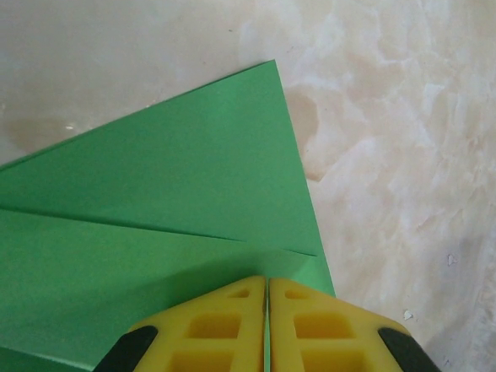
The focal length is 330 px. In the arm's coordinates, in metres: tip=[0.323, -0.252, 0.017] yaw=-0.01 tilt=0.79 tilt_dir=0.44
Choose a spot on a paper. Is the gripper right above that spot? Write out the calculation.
Paper: pixel (177, 201)
Where the gripper would land: (260, 289)
Gap right in the image ≈ -0.025 m
Gap up in the image ≈ 0.031 m
Image right, in the arm's axes = (cos(yaw), sin(yaw)) = (cos(-0.01), sin(-0.01)) = (1.000, -0.010)
Image up, in the arm's axes = (-sin(yaw), cos(yaw)) = (0.010, 1.000)
Move = gap right × image right + gap up × image up = -0.025 × (1.000, -0.010) + 0.031 × (0.010, 1.000) = (-0.025, 0.031) m
Goal = tip + move = (0.323, -0.252) + (-0.025, 0.031) = (0.298, -0.221) m
Length of the move = √((-0.025)² + 0.031²) = 0.040 m
Lined up (within 0.02 m)? 0.040 ≥ 0.02, so no
